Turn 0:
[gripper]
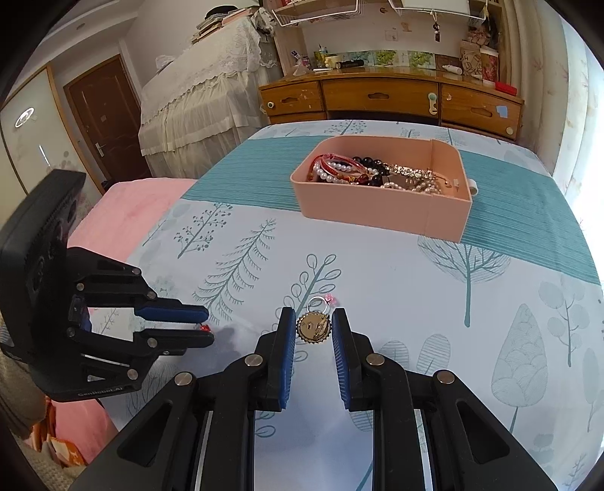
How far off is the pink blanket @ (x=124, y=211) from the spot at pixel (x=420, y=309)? 123.3 centimeters.
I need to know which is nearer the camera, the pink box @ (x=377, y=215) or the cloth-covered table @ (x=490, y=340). The cloth-covered table.
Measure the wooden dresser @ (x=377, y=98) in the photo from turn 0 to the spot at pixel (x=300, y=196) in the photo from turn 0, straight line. 83.5 centimeters.
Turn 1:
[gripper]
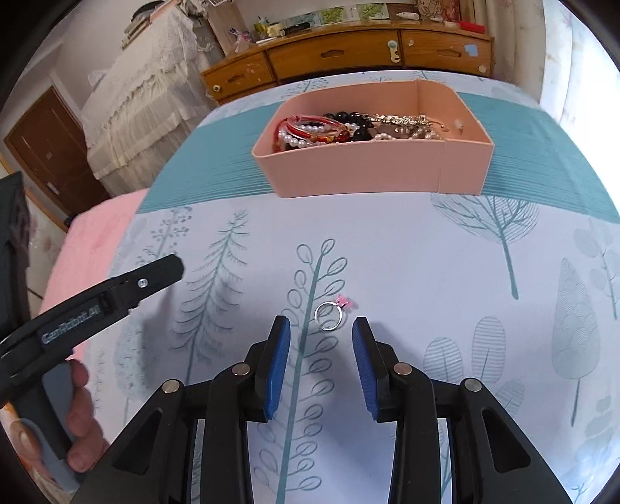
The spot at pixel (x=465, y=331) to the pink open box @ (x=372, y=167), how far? 13.9 centimeters.
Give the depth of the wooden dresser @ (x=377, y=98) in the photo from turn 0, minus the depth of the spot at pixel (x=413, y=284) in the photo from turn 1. 62.4 centimeters.
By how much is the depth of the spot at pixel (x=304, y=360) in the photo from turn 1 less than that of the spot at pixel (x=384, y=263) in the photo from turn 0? 6.5 centimeters.
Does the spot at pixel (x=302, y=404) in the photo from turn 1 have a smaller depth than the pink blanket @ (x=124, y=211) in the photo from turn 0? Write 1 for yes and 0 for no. 1
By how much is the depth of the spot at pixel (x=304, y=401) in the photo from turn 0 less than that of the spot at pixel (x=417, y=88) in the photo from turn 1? 7.1 centimeters.
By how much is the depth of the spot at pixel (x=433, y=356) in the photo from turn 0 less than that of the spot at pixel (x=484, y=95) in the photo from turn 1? 11.4 centimeters.
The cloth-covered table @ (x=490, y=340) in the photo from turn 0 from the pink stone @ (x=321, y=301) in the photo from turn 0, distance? 15.2 centimeters.
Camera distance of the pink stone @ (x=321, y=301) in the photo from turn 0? 20.0 centimeters.
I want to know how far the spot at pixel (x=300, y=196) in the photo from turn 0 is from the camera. 26.1 centimeters.
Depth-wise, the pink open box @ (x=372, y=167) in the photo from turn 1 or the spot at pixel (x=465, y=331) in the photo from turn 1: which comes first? The spot at pixel (x=465, y=331) in the photo from turn 1.
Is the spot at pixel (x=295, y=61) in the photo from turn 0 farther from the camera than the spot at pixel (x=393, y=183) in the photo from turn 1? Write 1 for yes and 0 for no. 1
